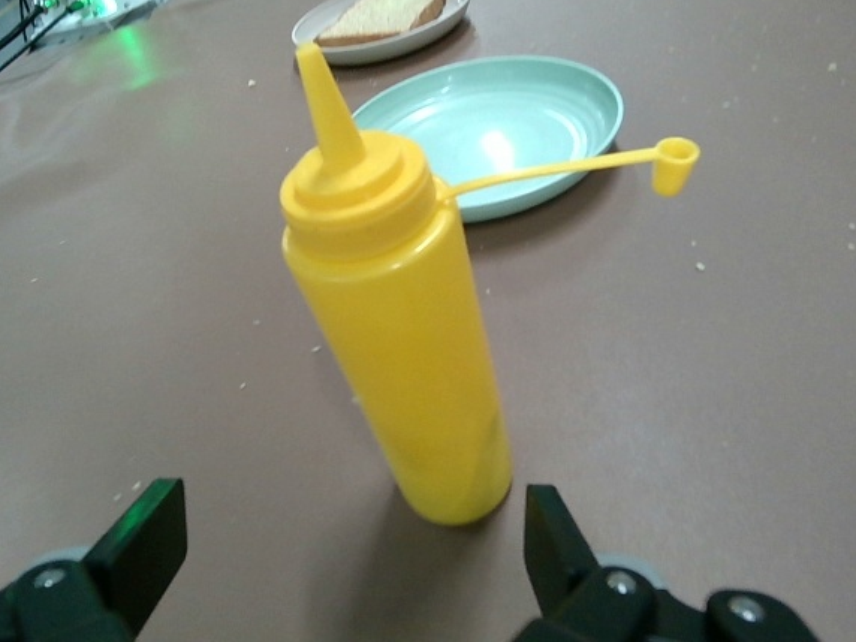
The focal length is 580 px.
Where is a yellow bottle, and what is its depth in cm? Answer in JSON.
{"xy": [373, 241], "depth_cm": 13.4}
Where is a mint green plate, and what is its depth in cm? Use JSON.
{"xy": [487, 117], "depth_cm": 43.8}
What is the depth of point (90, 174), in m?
0.54
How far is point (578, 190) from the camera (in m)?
0.36
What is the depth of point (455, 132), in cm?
43.3
